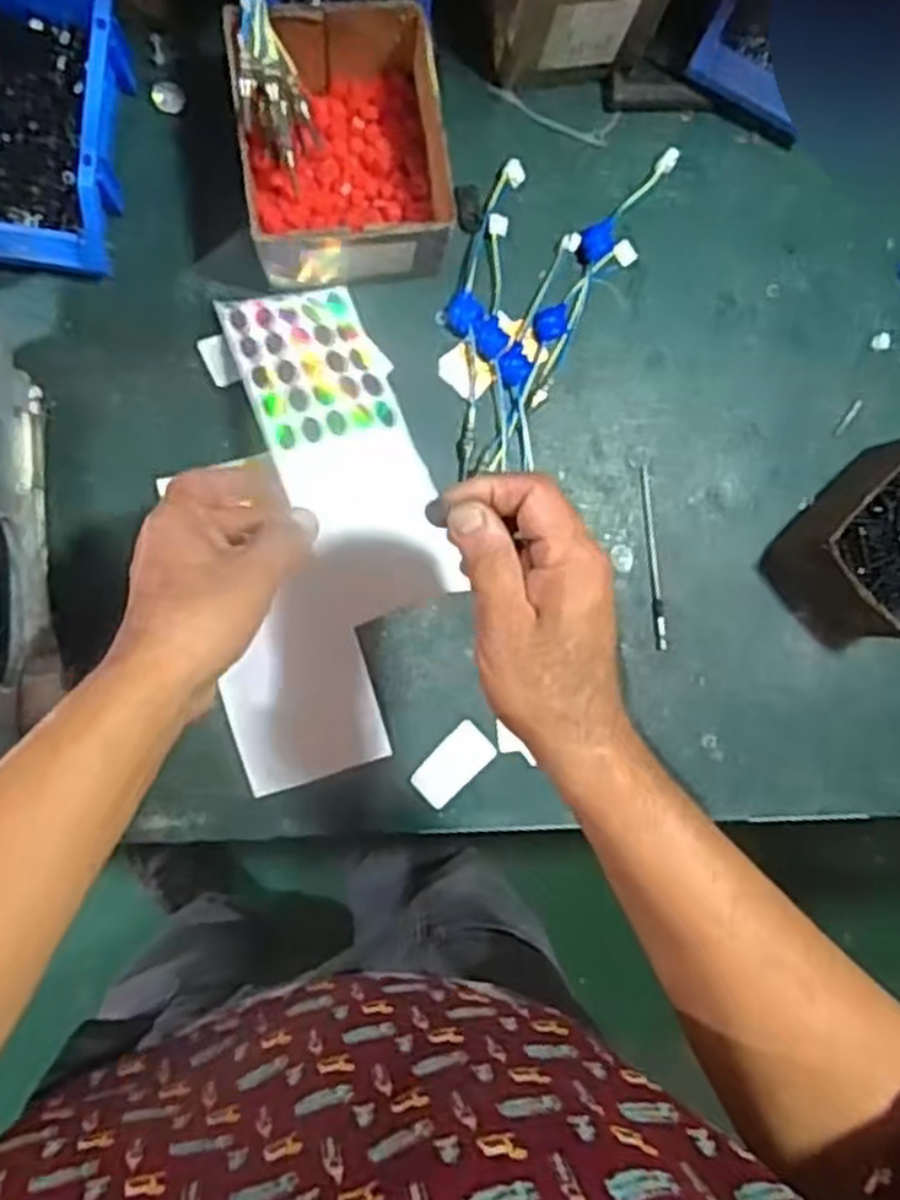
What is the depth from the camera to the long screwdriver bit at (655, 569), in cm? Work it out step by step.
Edges: (643, 465), (662, 651)
True size across the view ≈ 14.8 cm
Apparent size = √((662 − 643)² + (651 − 465)²) = 187 px
Focal length ≈ 920 px
Distance = focal length × true size / apparent size = 920 × 14.8 / 187 = 72.8 cm
